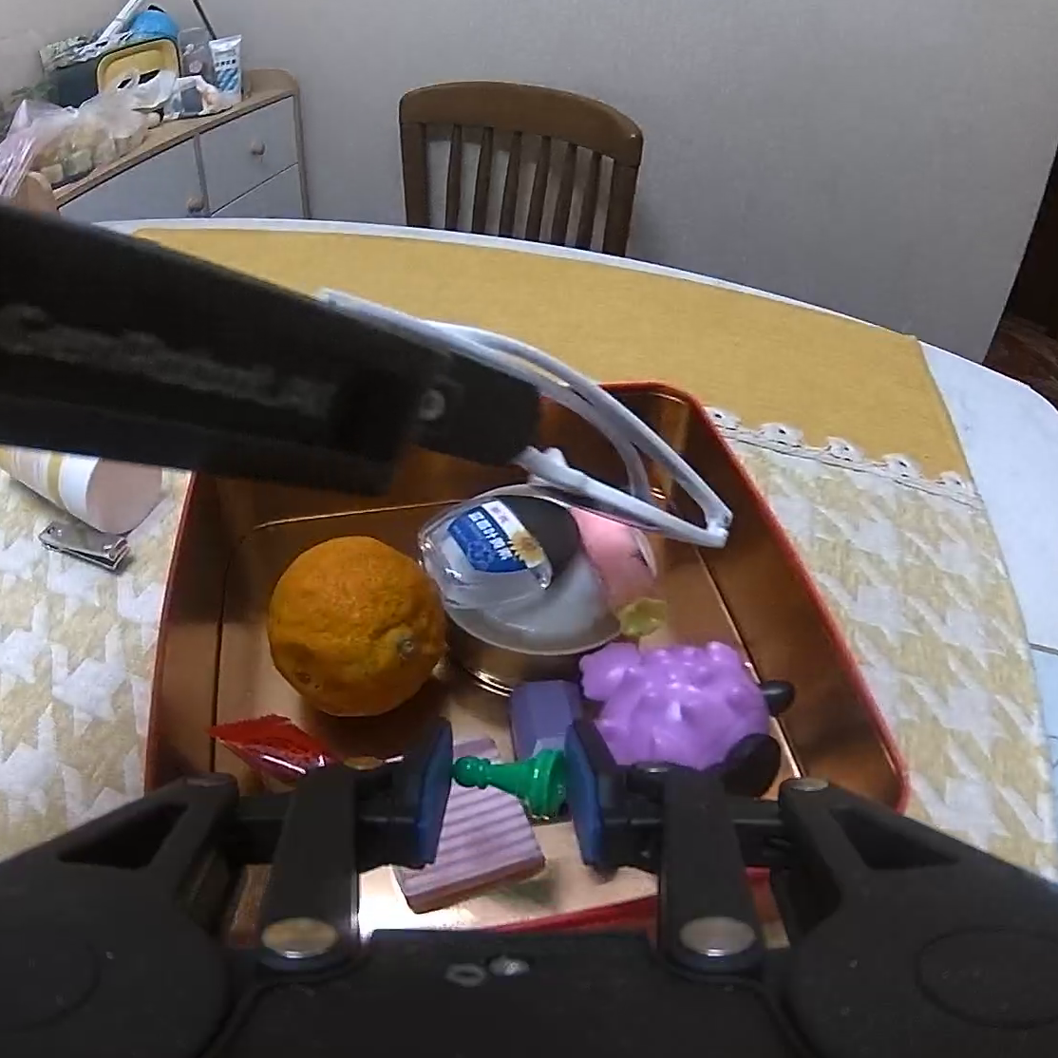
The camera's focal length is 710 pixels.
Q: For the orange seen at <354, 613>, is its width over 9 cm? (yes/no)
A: No
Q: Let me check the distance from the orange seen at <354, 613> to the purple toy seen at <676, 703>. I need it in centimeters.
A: 8.7 cm
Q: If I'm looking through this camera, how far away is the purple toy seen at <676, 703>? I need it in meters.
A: 0.174 m
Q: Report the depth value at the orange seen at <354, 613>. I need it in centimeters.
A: 18.5 cm
